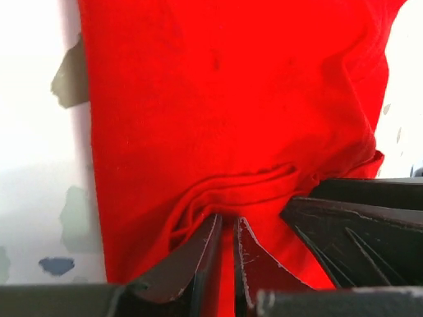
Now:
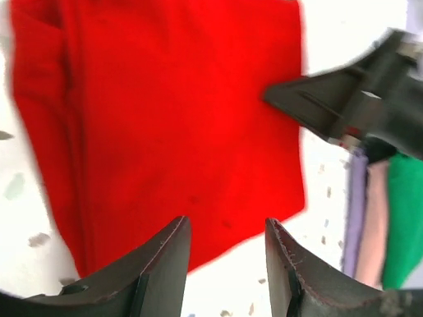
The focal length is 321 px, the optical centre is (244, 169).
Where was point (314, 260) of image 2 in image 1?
on the gripper
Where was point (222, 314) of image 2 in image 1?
out of view
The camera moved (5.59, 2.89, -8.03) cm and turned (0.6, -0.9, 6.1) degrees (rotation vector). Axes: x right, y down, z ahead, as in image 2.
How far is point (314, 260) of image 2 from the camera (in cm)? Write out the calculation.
Match in image 1: it moves with the camera, so can't triangulate
Estimated depth: about 9.2 cm
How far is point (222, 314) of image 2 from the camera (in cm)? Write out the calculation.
Match in image 1: out of view, so can't triangulate
Estimated depth: about 31.9 cm
